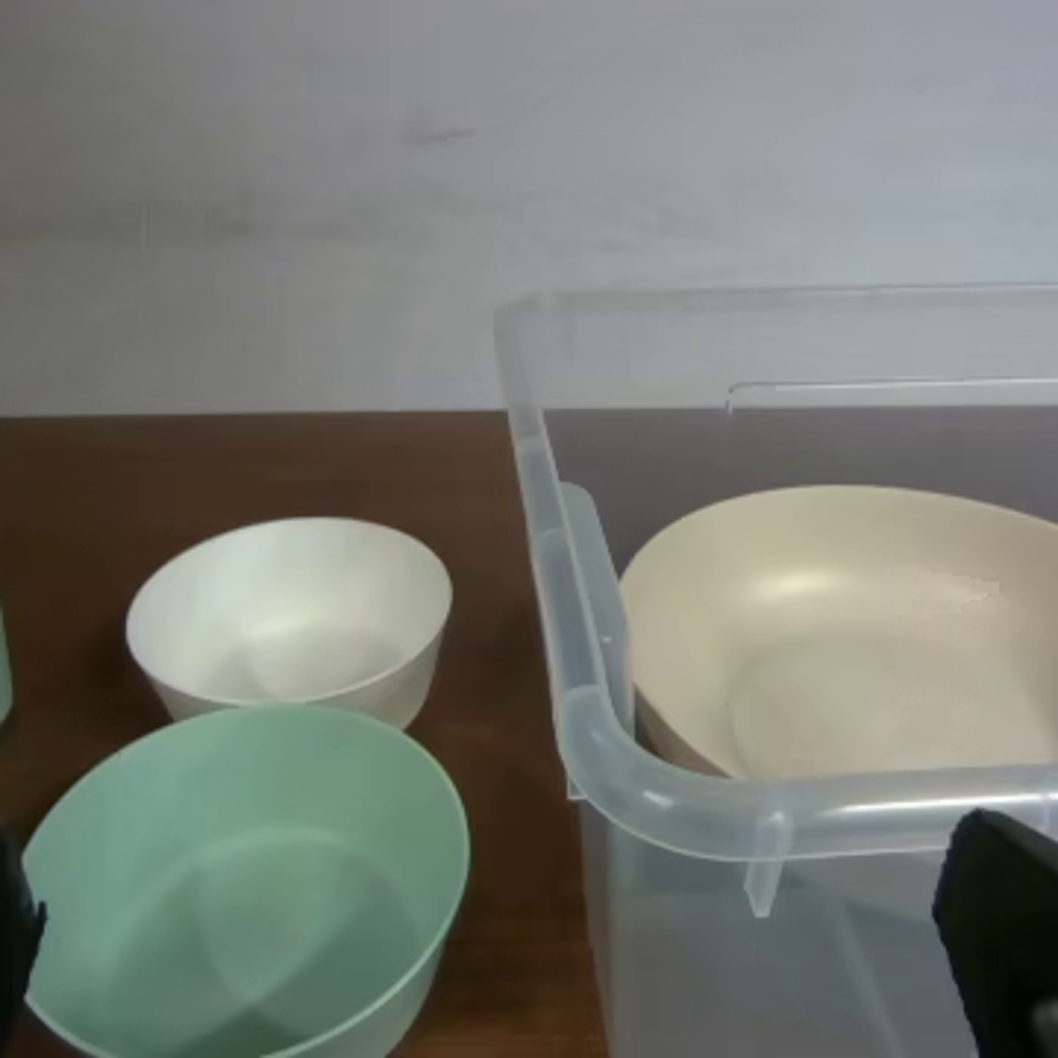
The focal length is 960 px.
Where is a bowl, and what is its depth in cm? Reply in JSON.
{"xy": [295, 612], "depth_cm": 40.4}
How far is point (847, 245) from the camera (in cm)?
58.0
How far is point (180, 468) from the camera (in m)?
0.56
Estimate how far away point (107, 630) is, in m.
0.42
